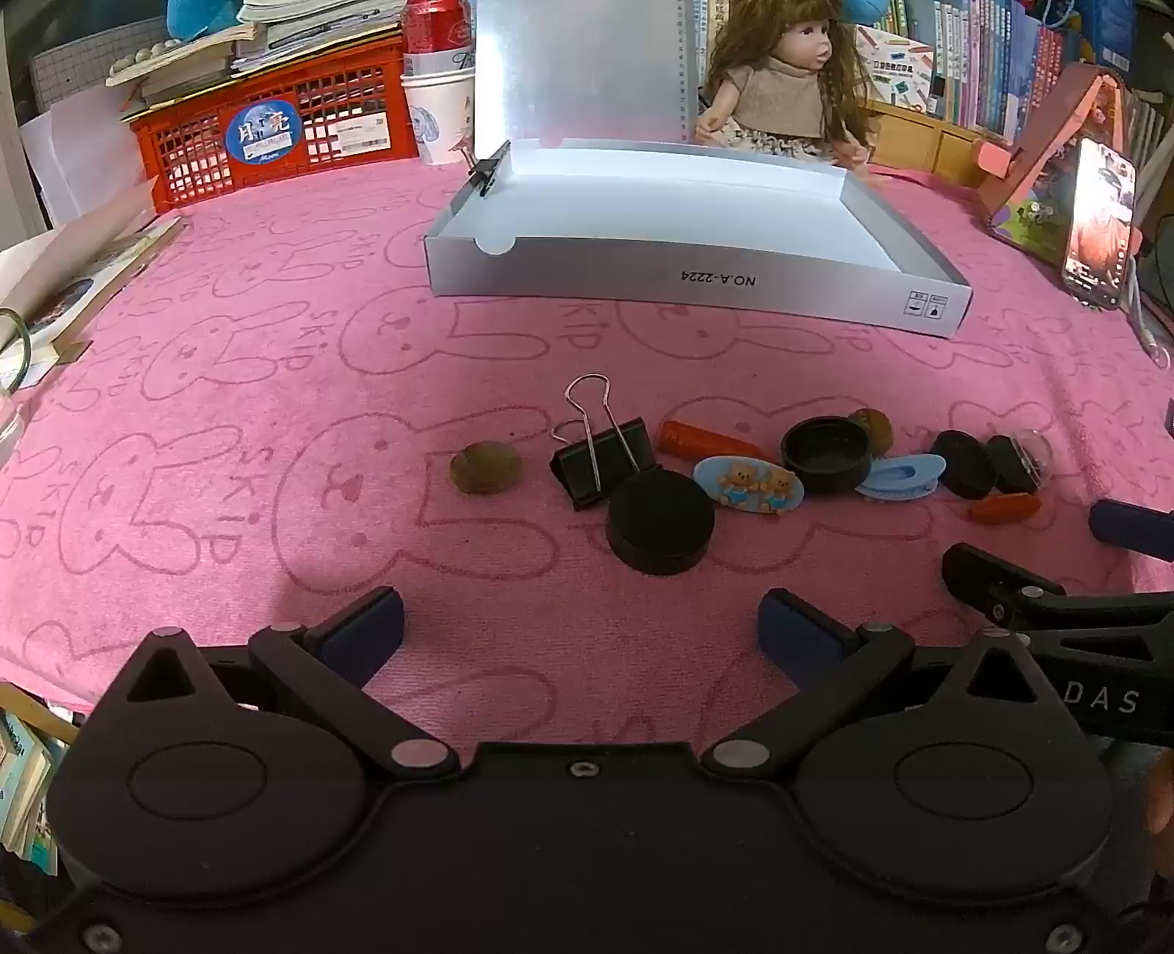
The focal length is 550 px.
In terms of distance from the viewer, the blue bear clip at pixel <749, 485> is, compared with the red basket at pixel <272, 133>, closer.
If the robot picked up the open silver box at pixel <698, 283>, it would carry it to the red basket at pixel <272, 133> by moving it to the left in the frame.
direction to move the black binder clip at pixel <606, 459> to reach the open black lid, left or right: right
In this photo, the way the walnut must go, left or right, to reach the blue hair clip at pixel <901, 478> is right.
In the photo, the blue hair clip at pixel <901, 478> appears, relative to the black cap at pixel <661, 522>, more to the right.
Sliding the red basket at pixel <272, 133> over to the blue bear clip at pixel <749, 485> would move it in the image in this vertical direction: down.
